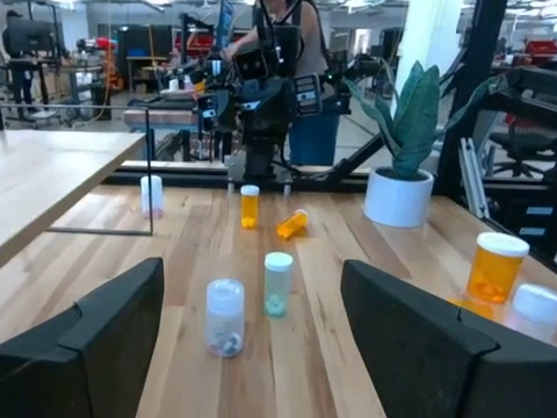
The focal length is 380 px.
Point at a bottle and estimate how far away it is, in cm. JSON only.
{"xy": [225, 290], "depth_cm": 32.4}
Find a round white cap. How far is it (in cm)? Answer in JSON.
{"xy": [504, 244], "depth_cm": 39.6}
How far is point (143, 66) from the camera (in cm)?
425.3
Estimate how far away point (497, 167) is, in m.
3.509
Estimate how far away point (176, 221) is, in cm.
60.6
